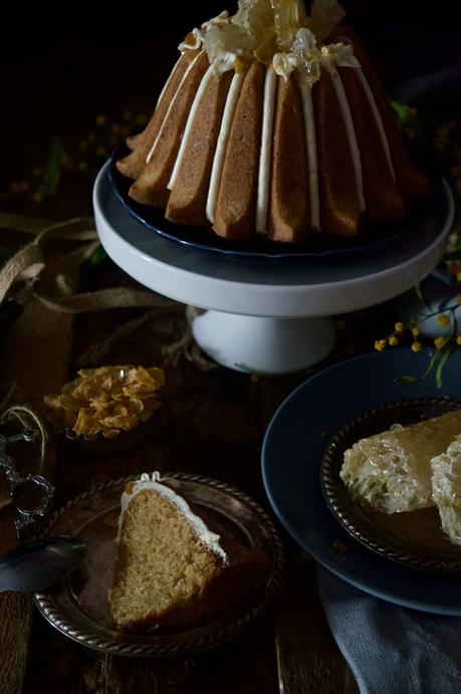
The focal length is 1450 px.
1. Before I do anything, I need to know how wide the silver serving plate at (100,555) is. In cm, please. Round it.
17 cm
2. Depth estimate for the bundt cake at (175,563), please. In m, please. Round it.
0.97 m
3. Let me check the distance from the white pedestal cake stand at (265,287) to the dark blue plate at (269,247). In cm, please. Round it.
3 cm
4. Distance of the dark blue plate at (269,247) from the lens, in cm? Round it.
108 cm
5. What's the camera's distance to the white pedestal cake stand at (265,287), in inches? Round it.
42 in
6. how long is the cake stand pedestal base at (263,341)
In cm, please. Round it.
12 cm
